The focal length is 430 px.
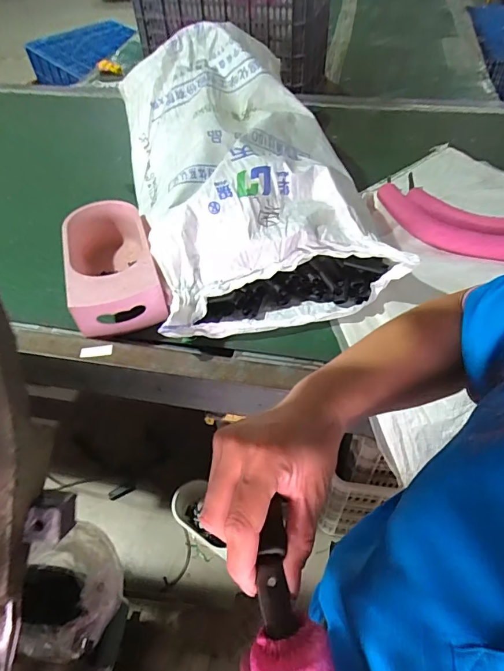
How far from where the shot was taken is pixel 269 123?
1015 mm

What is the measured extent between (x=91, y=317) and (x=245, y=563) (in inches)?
21.80

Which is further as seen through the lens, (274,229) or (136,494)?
(136,494)

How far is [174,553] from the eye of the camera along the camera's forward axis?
132.2 cm

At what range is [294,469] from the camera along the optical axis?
0.865 feet

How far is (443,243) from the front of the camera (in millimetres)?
925

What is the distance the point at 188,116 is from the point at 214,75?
18.7 cm

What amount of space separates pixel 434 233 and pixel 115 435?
1326 millimetres

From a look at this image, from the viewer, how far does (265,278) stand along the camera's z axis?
30.18 inches

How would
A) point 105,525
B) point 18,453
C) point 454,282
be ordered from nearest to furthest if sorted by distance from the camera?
point 18,453
point 454,282
point 105,525

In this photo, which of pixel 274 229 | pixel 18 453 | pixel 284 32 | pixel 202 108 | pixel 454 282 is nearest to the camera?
pixel 18 453

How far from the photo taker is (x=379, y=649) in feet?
0.743

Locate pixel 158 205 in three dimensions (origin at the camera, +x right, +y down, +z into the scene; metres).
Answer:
(-0.186, -0.259, 0.863)

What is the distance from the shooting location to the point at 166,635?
1067 millimetres

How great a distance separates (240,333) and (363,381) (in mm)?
438

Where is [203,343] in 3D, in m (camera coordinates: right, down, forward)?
(-0.083, 0.013, 0.743)

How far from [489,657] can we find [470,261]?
2.732 ft

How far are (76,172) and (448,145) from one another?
1.528 metres

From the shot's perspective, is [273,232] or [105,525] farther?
[105,525]

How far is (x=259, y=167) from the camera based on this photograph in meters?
0.795

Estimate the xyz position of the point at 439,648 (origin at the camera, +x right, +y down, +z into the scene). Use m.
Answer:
(0.086, 0.144, 0.199)

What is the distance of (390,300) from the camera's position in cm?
79.5

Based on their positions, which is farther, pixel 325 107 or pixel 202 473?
pixel 325 107
